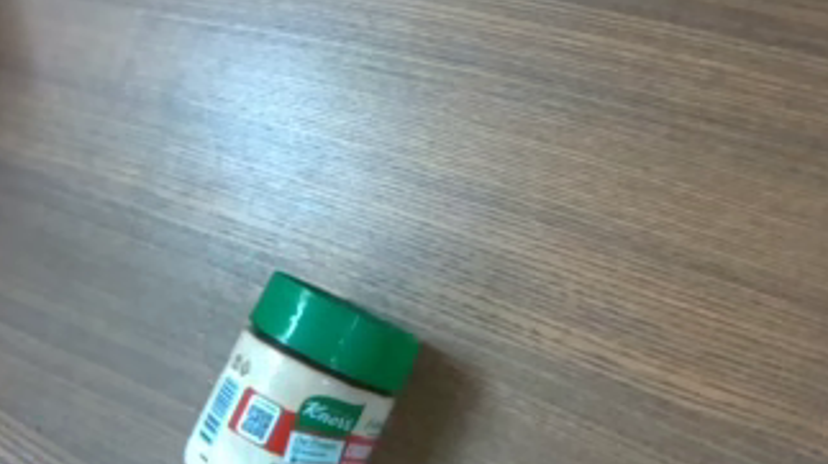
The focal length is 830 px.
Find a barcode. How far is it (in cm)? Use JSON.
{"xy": [224, 401], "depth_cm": 30.8}
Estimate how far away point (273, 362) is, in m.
0.303
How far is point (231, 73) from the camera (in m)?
0.429
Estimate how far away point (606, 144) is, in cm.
35.7
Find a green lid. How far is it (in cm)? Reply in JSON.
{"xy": [303, 319], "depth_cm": 30.3}
